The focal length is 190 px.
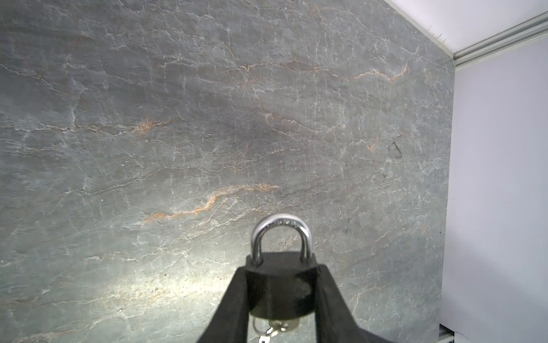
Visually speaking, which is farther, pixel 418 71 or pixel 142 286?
pixel 418 71

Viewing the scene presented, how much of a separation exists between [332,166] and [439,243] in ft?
1.29

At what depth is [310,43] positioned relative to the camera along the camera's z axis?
0.33 m

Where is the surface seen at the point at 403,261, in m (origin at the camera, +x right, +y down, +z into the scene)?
(0.278, 0.191, 0.426)

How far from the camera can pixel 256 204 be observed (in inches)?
11.08

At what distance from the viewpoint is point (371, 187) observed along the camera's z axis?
386 mm

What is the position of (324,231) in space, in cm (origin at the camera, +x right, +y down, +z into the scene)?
(8.2, 10.2, 33.4)

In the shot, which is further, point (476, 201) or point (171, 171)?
point (476, 201)

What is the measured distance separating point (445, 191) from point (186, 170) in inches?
24.52

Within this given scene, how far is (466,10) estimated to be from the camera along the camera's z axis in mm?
454

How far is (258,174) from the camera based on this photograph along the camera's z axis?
0.28 m

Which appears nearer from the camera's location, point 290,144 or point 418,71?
point 290,144

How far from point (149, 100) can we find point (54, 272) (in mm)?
189

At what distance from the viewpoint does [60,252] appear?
193 millimetres

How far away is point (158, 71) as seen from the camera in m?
0.23

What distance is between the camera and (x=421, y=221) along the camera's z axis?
458 millimetres

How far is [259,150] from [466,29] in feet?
2.10

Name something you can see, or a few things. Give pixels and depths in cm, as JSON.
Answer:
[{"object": "silver shackle", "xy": [280, 221], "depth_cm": 7.9}]
